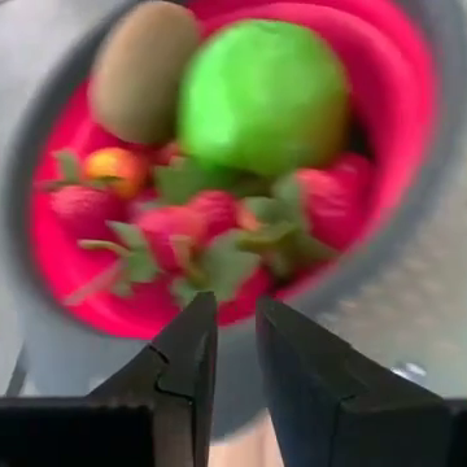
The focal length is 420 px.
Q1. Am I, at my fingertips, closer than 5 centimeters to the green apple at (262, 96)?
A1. no

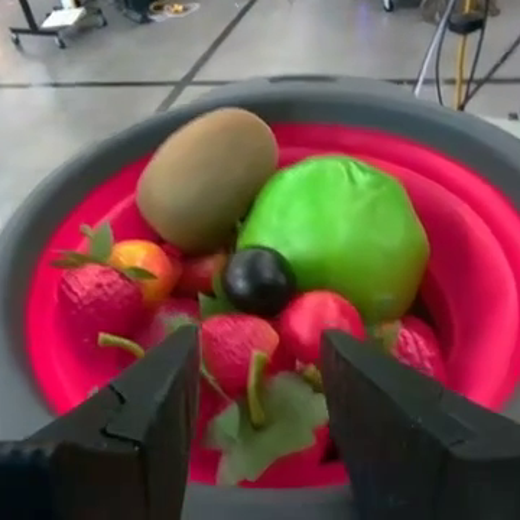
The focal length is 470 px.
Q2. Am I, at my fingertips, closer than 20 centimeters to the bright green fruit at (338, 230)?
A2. yes

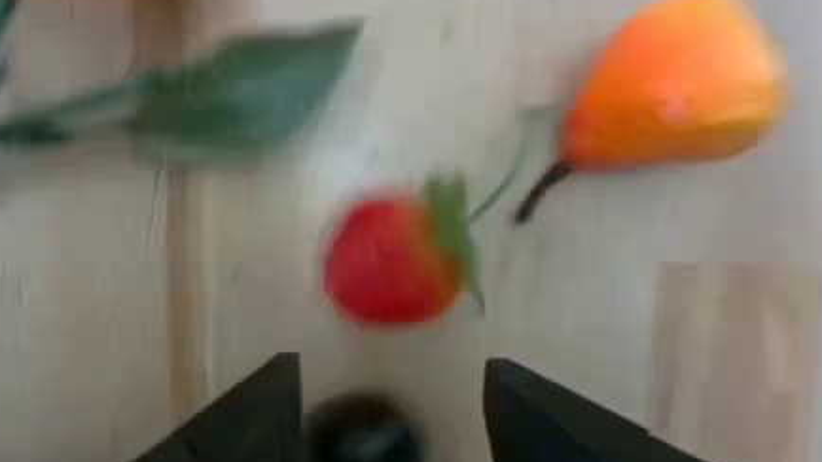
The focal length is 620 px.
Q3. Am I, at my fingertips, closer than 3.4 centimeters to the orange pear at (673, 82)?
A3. no

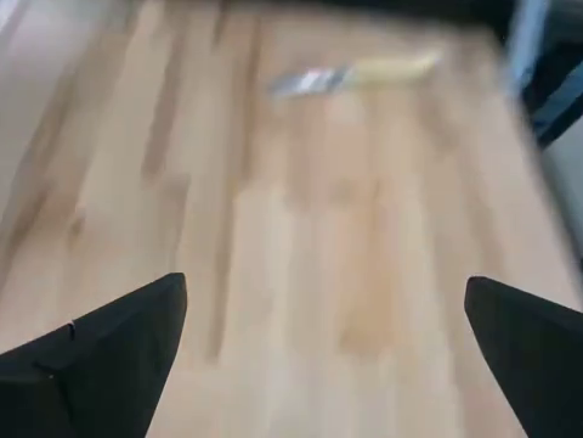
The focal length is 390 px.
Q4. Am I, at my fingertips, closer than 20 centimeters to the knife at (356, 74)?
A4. no

